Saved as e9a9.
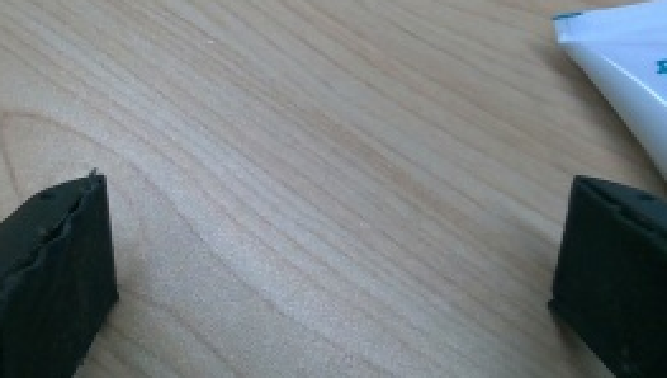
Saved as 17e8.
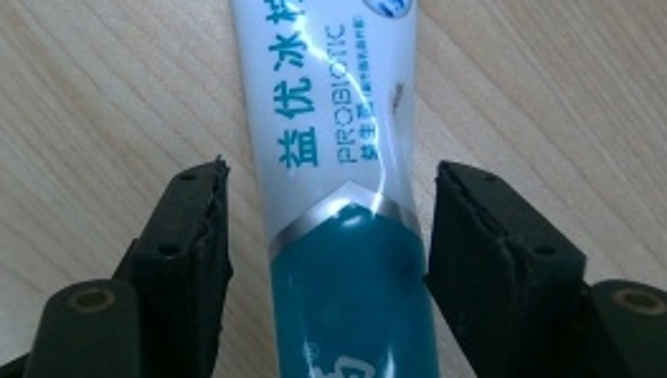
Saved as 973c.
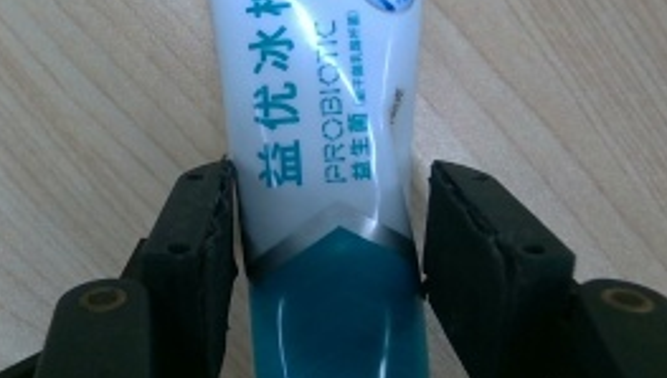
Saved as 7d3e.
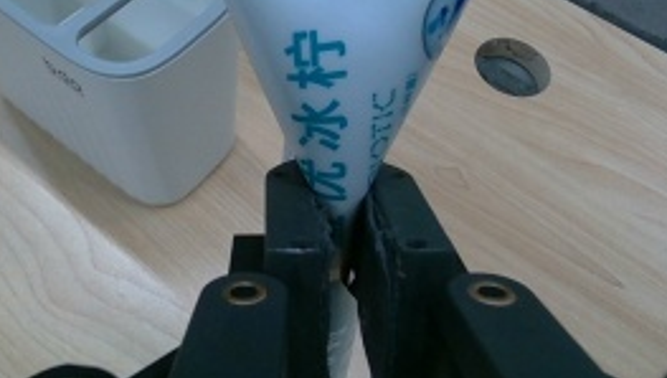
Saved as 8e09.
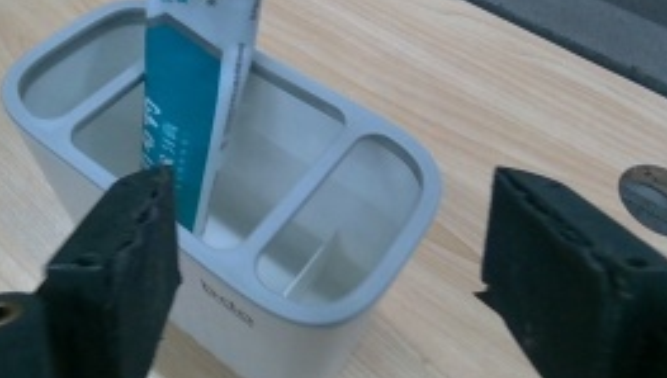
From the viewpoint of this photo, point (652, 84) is 128 cm away.
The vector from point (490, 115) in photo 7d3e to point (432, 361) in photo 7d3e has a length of 28 cm.
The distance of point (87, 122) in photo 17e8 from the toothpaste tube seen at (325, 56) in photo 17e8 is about 6 cm.
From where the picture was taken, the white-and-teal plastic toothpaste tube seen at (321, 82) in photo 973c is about 10 cm away.
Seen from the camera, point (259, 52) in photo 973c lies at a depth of 10 cm.
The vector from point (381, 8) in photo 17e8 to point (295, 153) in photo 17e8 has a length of 4 cm.
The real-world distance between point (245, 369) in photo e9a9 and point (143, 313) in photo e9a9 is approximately 2 cm.
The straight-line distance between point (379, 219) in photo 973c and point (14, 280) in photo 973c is 8 cm.
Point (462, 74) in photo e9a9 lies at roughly 13 cm from the camera.
